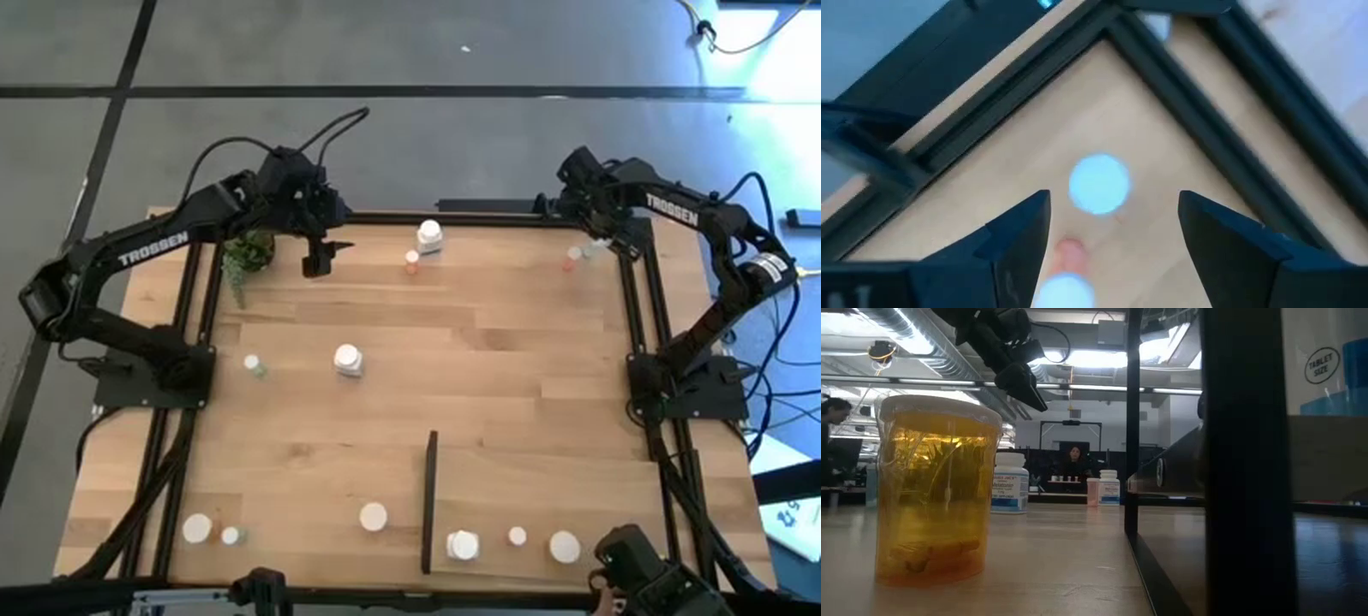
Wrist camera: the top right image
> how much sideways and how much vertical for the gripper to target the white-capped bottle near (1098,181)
9 mm left, 1 mm up
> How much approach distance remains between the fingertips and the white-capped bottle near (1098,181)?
15 mm
